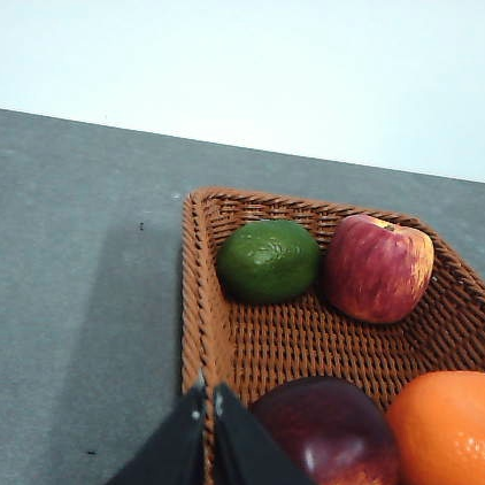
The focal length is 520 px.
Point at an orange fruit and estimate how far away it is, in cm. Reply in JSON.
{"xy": [483, 448], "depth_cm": 21.0}
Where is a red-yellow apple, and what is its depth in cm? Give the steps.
Position in the image: (378, 263)
Edges: (326, 257), (427, 285)
Size in the image = √((427 - 326)² + (285 - 257)²) = 105 px
Actual size ≈ 6.8 cm
Depth = focal length × actual size / size in the image = 520 × 6.8 / 105 = 33.7 cm
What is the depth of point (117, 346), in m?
0.327
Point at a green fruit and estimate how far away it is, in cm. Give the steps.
Position in the image: (269, 259)
Edges: (268, 221), (268, 302)
Size in the image = 302 - 221 = 81 px
Actual size ≈ 5.6 cm
Depth = focal length × actual size / size in the image = 520 × 5.6 / 81 = 36.0 cm
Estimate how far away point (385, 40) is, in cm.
66.4
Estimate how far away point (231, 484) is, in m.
0.087
